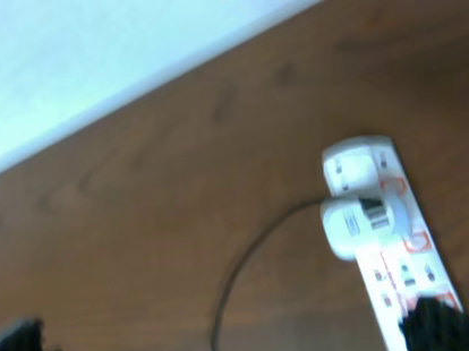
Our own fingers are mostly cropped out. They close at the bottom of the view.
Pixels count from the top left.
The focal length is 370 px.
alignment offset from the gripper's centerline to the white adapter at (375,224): right: 13.4 cm, down: 7.1 cm
